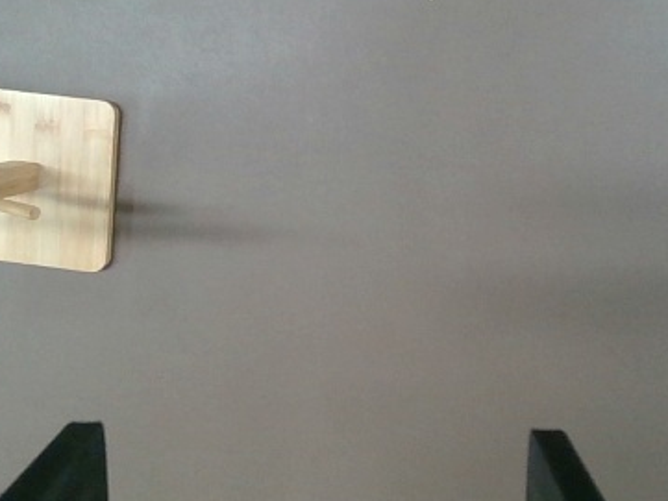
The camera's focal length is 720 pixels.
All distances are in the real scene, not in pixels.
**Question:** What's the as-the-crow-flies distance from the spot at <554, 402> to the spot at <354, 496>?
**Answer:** Approximately 21.3 cm

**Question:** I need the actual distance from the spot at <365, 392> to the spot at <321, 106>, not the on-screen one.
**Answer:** Approximately 27.3 cm

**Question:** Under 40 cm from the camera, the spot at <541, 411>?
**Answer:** No

